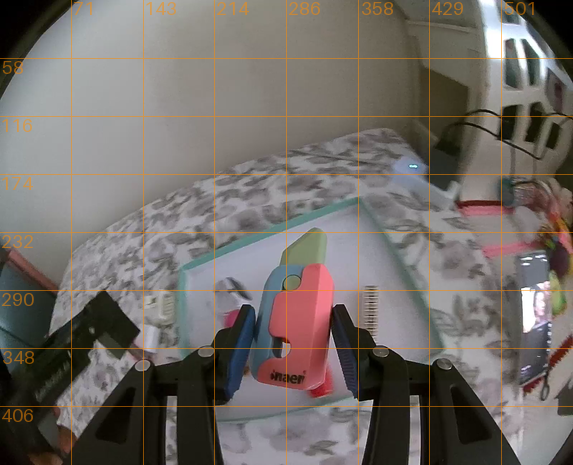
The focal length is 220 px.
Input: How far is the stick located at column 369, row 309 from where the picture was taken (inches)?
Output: 8.7 inches
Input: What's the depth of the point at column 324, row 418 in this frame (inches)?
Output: 7.5 inches
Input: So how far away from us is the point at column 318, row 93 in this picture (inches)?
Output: 15.6 inches
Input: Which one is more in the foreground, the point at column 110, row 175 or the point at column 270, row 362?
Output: The point at column 270, row 362
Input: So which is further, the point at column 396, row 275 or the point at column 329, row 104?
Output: The point at column 329, row 104
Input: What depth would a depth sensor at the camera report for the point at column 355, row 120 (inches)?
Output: 17.7 inches
